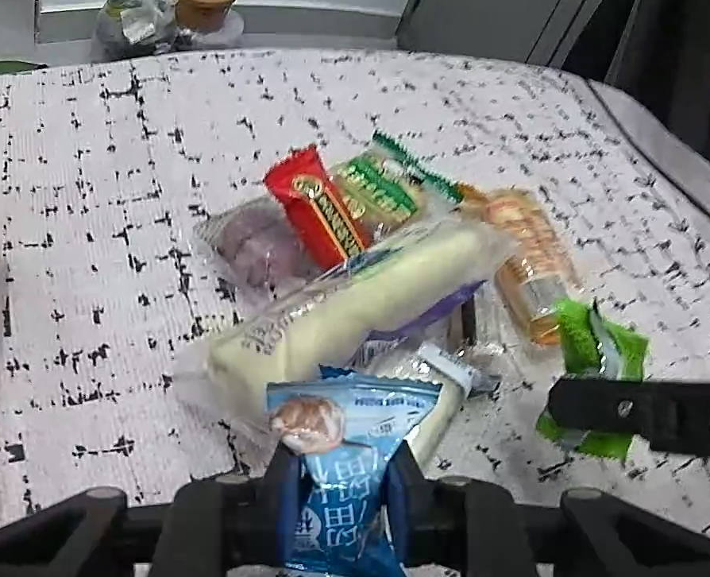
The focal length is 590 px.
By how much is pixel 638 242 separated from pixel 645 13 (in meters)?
0.264

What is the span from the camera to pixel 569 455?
255 mm

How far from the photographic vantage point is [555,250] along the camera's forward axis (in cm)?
30.0

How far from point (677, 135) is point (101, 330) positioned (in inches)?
17.81

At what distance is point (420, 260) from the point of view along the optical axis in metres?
0.227

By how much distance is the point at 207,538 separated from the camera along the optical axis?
0.079 meters

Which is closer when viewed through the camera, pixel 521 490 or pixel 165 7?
pixel 521 490

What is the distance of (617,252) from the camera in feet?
1.189

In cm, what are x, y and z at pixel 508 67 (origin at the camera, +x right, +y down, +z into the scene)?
(13.3, -19.3, 47.7)

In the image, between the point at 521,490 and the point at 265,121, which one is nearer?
the point at 521,490

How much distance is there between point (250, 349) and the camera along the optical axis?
0.195 metres

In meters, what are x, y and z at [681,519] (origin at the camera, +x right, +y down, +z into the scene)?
(0.165, 0.114, 0.248)

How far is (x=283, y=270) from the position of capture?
0.259m

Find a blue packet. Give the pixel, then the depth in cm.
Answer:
[345,474], 13.3 cm

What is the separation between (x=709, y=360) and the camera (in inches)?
12.64

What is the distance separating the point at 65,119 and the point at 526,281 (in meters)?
0.268

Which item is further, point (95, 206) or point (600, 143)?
point (600, 143)

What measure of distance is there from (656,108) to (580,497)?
1.573ft
